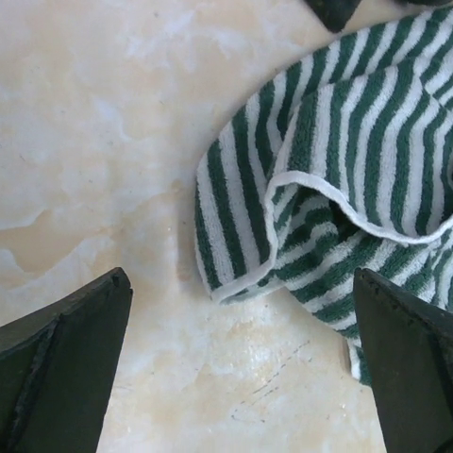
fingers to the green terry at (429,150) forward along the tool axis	4.2 in
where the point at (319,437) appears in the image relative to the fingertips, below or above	Below
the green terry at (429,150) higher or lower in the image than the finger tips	Higher
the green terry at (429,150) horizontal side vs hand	Right
